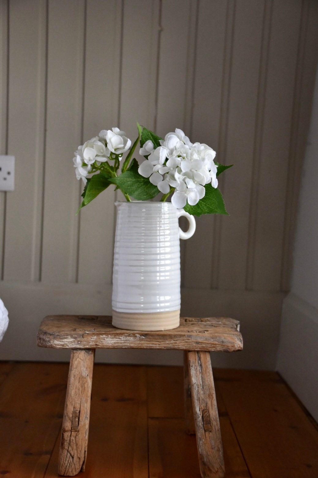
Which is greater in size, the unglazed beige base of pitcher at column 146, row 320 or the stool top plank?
the stool top plank
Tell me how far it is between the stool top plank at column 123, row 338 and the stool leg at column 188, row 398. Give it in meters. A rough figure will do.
0.3 m
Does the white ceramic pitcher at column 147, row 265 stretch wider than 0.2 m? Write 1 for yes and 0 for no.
0
